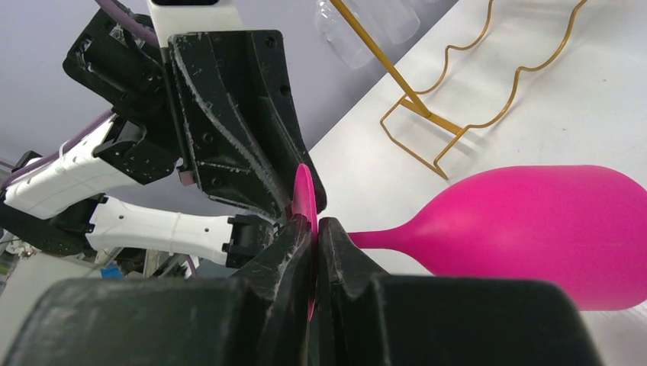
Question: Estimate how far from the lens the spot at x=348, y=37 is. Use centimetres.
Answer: About 66.9 centimetres

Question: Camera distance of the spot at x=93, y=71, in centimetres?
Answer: About 24.2 centimetres

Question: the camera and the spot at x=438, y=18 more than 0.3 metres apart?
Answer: Yes

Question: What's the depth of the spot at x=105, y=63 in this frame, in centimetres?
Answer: About 23.6 centimetres

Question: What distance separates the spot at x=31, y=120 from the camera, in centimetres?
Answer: About 59.2 centimetres

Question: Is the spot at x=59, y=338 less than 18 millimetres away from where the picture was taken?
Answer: No

